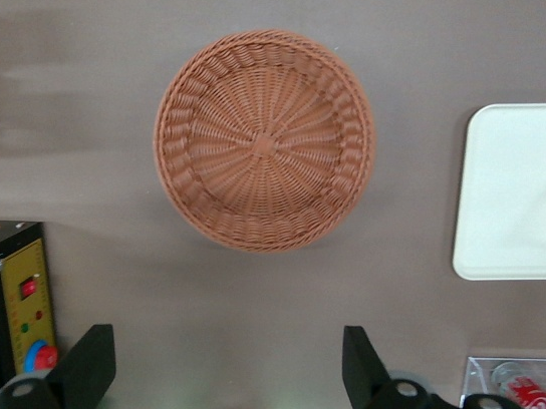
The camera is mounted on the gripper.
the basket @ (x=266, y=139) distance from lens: 554 mm
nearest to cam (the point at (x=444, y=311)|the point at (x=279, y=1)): the point at (x=279, y=1)
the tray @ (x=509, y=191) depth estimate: 587 mm
